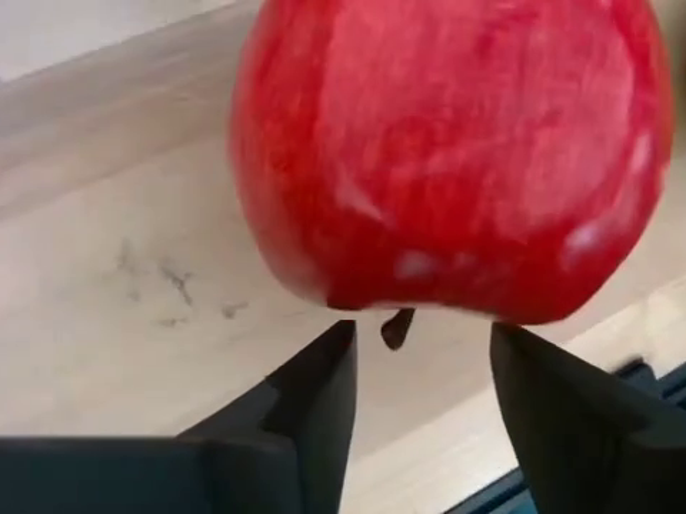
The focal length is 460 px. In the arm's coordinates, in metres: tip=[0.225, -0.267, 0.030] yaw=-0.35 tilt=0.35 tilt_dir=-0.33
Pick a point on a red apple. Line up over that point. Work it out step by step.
Red apple: at (450, 130)
Where the gripper would land: (368, 285)
Error right in the picture ≈ -0.010 m, ignoring height (the point only appears right of the landing spot because of the viewpoint)
Error up in the picture ≈ 0.050 m
Picture right, in the arm's axes = (cos(yaw), sin(yaw)) = (cos(-0.35), sin(-0.35)) = (0.939, -0.343)
Picture up, in the arm's axes = (-sin(yaw), cos(yaw)) = (0.343, 0.939)
Move = error right * picture right + error up * picture up = -0.010 * (0.939, -0.343) + 0.050 * (0.343, 0.939) = (0.008, 0.050) m
New position = tip + move = (0.225, -0.267) + (0.008, 0.050) = (0.233, -0.217) m
Length of the move = sqrt(0.008^2 + 0.050^2) = 0.051 m
Lined up before the move (within 0.02 m)? 0.051 >= 0.02, so no
